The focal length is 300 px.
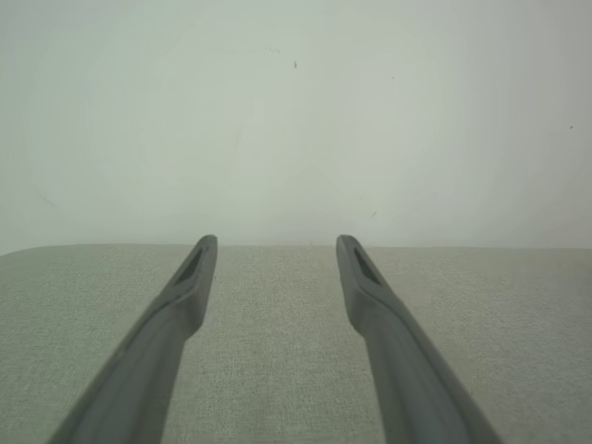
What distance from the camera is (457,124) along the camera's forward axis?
1.762 ft

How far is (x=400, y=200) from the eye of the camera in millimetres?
574

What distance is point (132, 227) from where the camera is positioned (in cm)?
49.7

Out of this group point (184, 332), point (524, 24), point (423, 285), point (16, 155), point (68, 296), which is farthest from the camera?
point (524, 24)

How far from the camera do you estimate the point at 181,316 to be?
2.91 inches

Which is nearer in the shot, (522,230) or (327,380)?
(327,380)

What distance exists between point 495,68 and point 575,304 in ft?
1.28

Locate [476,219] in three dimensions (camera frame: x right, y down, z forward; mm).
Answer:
(365, -4, 622)

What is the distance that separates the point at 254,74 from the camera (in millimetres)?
449

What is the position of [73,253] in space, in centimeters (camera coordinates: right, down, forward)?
(-27.8, 3.9, 34.7)

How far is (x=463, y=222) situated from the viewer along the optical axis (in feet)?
2.03

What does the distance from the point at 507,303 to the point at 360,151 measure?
1.021 feet

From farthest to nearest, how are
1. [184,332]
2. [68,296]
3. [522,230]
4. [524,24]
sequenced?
[522,230] > [524,24] > [68,296] > [184,332]

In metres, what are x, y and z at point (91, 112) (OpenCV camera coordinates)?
(-0.305, -0.165, 0.422)

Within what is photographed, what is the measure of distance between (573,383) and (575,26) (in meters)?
0.58

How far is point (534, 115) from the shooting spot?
55.6 centimetres

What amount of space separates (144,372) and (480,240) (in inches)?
28.36

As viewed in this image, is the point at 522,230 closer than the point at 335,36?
No

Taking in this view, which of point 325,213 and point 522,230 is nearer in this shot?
point 325,213

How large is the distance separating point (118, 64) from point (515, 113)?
659mm

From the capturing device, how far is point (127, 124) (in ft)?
1.44

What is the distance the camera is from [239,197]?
516mm

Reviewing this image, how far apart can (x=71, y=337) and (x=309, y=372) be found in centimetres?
19.6
